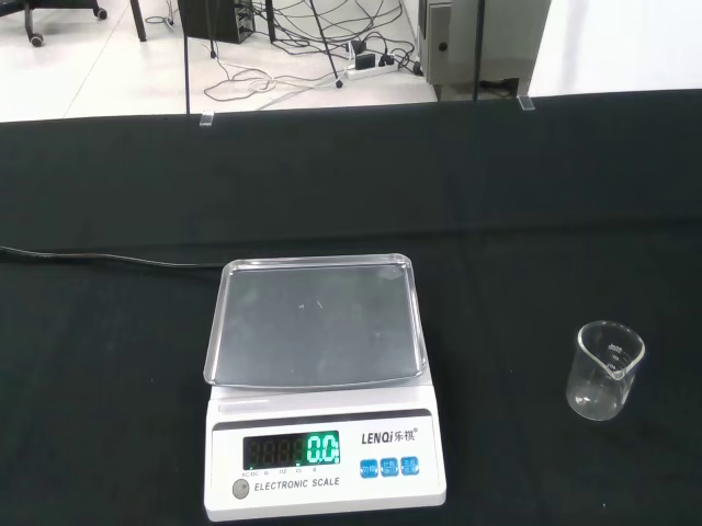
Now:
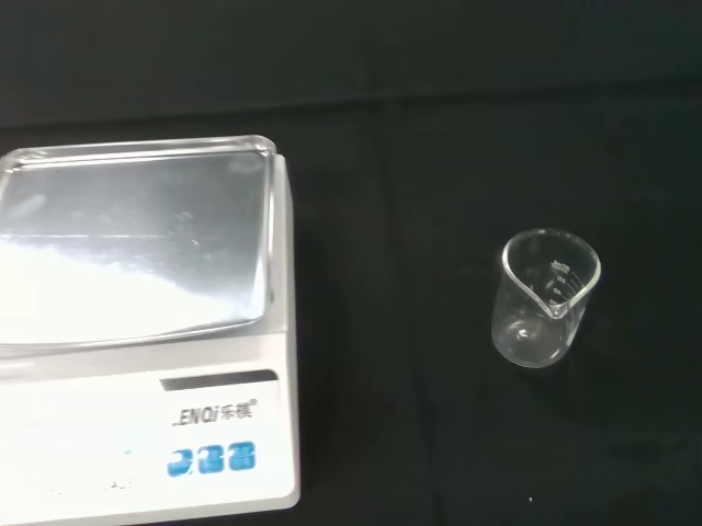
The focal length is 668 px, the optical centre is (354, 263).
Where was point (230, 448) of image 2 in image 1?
[402, 460]
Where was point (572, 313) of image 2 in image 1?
[624, 381]
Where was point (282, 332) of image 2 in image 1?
[430, 385]
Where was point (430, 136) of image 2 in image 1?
[505, 257]
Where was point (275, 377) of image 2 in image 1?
[429, 414]
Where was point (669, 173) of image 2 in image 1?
[684, 289]
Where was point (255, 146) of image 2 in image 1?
[395, 261]
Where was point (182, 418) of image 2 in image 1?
[369, 438]
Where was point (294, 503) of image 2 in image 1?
[443, 501]
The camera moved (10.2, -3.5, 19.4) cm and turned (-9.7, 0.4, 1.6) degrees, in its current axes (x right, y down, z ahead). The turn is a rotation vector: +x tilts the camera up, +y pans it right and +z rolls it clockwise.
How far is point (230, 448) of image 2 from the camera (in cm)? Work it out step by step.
Match in image 1: (402, 460)
Lens distortion: small
With the camera's turn undone = (402, 460) rotated by (9.7, -0.4, -1.6) degrees = (399, 341)
Parallax in x = 399 − 230 = 169 px
Pixels from centre = 399 − 354 = 45 px
Depth = (focal length × move right − pixels from centre × move ahead) ÷ parallax = (668 × 10.2 − 45 × 19.4) ÷ 169 = (6813.6 − 873) ÷ 169 = 5940.6 ÷ 169 = 35.2 cm
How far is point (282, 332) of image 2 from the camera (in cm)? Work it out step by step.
Match in image 1: (430, 385)
Lens distortion: small
With the camera's turn undone = (430, 385) rotated by (9.7, -0.4, -1.6) degrees = (426, 268)
Parallax in x = 426 − 282 = 144 px
Pixels from centre = 426 − 354 = 72 px
Depth = (focal length × move right − pixels from centre × move ahead) ÷ parallax = (668 × 10.2 − 72 × 19.4) ÷ 144 = (6813.6 − 1396.8) ÷ 144 = 5416.8 ÷ 144 = 37.6 cm
